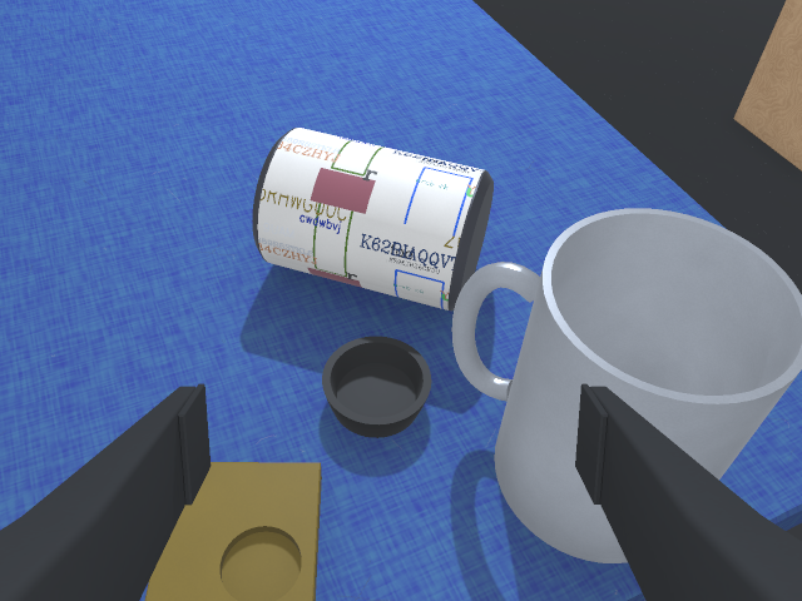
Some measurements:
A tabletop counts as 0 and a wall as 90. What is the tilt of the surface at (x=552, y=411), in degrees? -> 90
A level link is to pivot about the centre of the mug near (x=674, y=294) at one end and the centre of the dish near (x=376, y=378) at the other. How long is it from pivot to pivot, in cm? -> 10
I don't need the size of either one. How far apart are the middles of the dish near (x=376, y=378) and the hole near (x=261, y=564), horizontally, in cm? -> 10
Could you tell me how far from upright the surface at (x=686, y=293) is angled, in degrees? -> 0
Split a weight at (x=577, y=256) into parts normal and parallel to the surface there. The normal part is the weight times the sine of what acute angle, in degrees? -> 0
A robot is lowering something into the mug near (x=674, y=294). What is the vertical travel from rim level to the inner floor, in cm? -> 11
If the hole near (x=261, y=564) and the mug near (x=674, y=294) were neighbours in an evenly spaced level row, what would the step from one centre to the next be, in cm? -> 15
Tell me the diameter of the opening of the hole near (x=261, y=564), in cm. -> 3
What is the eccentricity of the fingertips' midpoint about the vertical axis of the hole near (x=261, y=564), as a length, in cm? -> 6
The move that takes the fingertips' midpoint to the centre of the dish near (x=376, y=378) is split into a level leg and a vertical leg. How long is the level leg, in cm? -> 13
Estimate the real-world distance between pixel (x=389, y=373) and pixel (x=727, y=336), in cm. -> 15
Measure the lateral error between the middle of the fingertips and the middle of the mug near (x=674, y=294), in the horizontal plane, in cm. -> 13
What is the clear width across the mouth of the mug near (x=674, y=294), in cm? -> 8
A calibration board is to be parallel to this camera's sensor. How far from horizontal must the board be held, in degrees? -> 43
